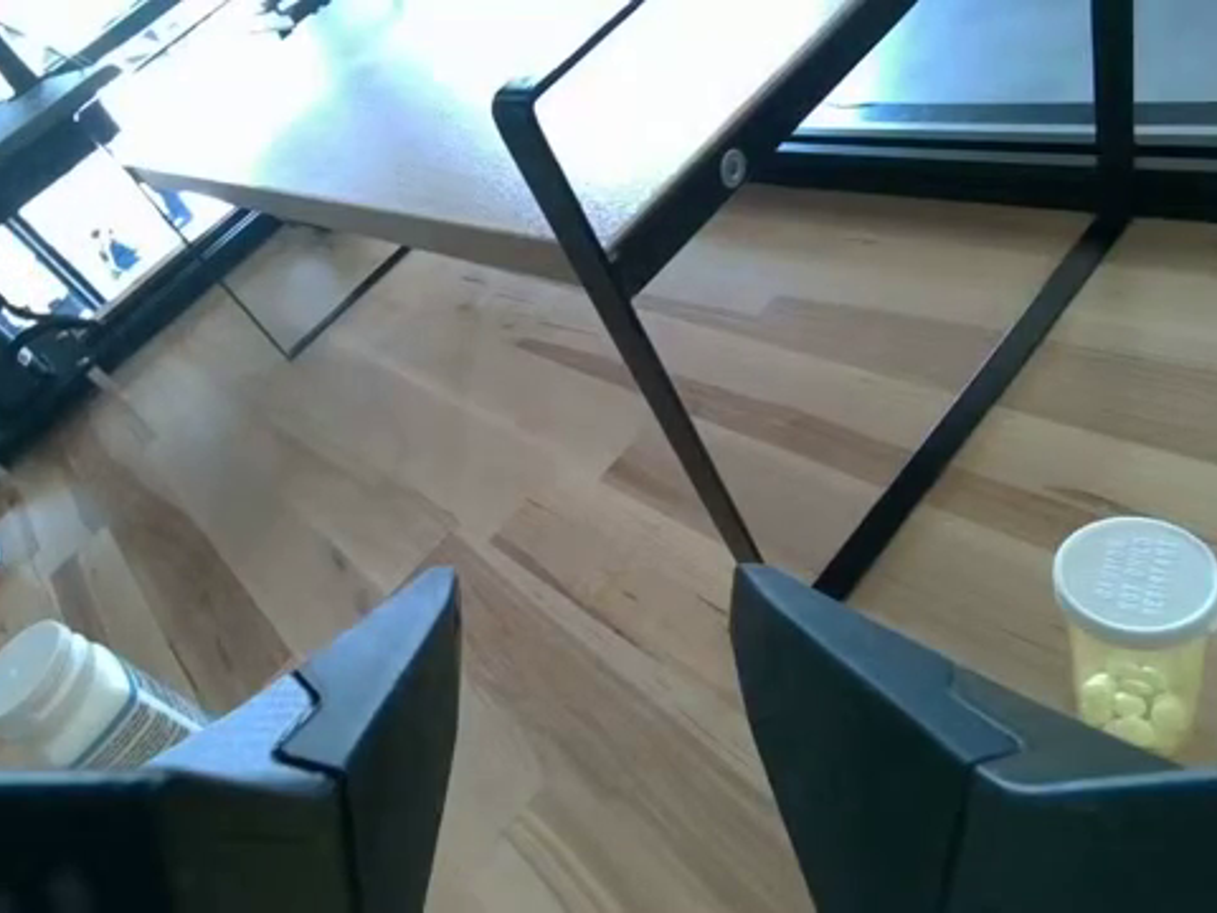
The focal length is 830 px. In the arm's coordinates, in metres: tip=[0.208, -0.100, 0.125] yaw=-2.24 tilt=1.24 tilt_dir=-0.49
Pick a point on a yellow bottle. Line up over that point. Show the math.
Yellow bottle: at (1137, 632)
Going straight down, the gripper lands: below the image
Error right in the image ≈ 0.074 m
Error up in the image ≈ 0.024 m
Image right, in the arm's axes = (cos(yaw), sin(yaw)) = (cos(-2.24), sin(-2.24)) = (-0.620, -0.784)
Image up, in the arm's axes = (-sin(yaw), cos(yaw)) = (0.784, -0.620)
Move = error right · image right + error up · image up = 0.074 · (-0.620, -0.784) + 0.024 · (0.784, -0.620) = (-0.027, -0.073) m
Goal = tip + move = (0.208, -0.100) + (-0.027, -0.073) = (0.181, -0.173) m
Length of the move = √((-0.027)² + (-0.073)²) = 0.078 m
Lined up already (within 0.02 m)? 0.078 ≥ 0.02, so no
